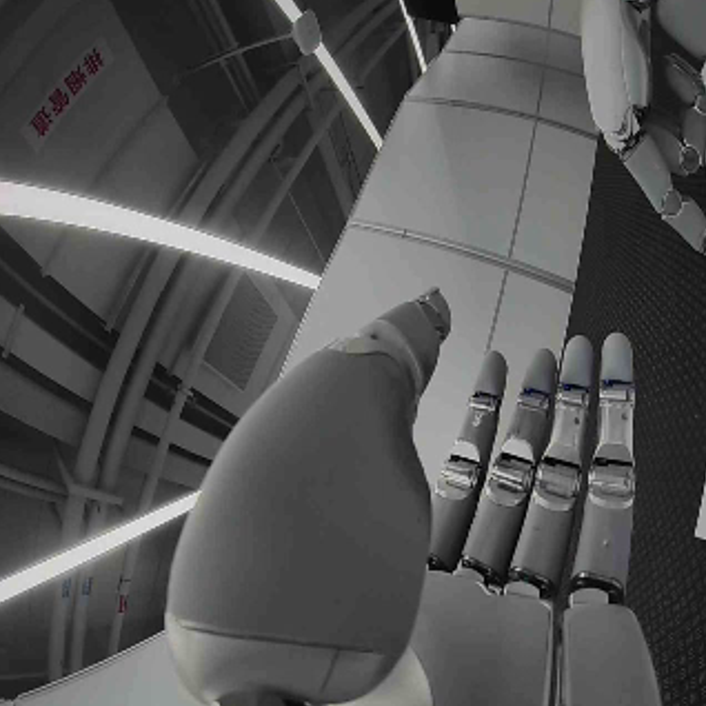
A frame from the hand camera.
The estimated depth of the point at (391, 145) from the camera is 161 cm.
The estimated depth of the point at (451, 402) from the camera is 106 cm.
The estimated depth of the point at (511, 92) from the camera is 145 cm.
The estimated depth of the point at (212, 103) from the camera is 204 cm.
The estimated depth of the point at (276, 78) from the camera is 237 cm.
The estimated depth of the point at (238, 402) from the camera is 298 cm.
